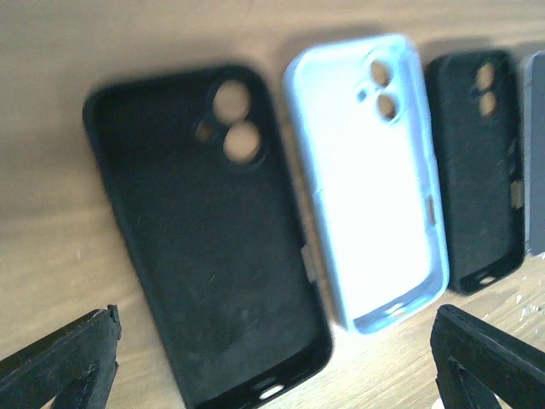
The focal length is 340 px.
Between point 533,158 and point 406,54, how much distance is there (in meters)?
0.138

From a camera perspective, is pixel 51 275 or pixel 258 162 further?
pixel 258 162

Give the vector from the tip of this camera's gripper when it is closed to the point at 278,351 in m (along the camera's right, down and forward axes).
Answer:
(0.003, 0.038, 0.073)

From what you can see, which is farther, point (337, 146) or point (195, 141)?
point (337, 146)

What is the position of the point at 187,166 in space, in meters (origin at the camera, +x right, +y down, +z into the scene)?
(-0.035, -0.017, 0.141)

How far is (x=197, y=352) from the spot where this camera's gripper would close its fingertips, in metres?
0.072

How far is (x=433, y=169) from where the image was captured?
0.620 feet

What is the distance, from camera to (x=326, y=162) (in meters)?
0.170

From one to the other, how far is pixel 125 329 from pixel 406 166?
166 millimetres

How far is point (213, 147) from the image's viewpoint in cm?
14.5

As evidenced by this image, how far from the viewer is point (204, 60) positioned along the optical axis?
0.142m

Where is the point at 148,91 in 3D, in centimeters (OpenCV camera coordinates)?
(-4.9, -4.6, 13.2)

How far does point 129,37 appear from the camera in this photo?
0.129 meters

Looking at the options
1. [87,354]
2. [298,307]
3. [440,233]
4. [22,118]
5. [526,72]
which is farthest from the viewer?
[526,72]

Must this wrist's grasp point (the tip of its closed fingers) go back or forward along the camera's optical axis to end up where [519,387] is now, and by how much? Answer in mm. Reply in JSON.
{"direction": "back", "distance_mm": 34}

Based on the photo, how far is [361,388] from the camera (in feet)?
0.650

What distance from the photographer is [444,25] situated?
0.650 ft

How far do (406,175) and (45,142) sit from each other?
0.576ft

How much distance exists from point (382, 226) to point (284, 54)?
105 millimetres

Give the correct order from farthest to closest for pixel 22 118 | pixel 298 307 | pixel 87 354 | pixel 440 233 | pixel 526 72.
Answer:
pixel 526 72
pixel 440 233
pixel 298 307
pixel 22 118
pixel 87 354

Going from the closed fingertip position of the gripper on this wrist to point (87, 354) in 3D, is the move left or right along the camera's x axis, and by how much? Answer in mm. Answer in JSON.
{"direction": "left", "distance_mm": 45}

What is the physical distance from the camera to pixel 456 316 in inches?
3.23

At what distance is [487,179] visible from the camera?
0.223 meters

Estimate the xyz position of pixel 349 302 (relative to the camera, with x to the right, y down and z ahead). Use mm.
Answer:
(43, 52, 184)

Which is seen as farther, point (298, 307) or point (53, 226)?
point (298, 307)

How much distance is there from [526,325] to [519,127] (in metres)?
0.160
